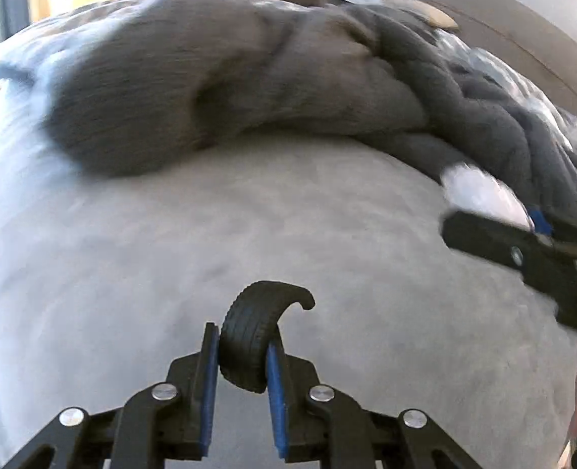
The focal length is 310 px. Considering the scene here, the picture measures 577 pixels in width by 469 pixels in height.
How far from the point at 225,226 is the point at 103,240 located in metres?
0.08

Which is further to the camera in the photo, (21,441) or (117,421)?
(21,441)

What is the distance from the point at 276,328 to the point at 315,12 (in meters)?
0.32

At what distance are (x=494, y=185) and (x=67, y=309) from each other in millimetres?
234

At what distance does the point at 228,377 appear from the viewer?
10.9 centimetres

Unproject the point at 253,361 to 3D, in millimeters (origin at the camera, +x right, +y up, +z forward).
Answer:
(-11, -45, 103)

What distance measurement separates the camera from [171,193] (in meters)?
0.22

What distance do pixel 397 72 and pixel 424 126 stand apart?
0.252ft

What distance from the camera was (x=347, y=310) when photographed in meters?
0.19

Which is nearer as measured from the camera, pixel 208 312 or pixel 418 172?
pixel 208 312

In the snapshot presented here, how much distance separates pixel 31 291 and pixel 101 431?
13.4cm

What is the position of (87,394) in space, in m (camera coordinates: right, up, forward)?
(-0.096, -0.078, 0.113)

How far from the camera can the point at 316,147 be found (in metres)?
0.33

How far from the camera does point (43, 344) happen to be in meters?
0.12

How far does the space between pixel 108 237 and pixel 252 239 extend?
98 mm

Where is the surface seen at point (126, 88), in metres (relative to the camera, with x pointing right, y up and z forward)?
(-0.095, 0.093, 0.157)

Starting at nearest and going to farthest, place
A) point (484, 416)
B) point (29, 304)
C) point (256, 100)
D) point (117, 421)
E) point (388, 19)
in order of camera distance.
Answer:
point (117, 421) → point (29, 304) → point (484, 416) → point (256, 100) → point (388, 19)

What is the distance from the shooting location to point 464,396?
6.57 inches

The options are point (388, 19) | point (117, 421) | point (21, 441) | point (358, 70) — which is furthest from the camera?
point (388, 19)

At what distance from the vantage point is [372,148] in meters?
0.38

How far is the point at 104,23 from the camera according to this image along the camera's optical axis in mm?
151

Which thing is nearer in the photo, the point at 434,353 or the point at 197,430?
the point at 197,430

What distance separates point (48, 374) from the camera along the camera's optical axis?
0.366 feet
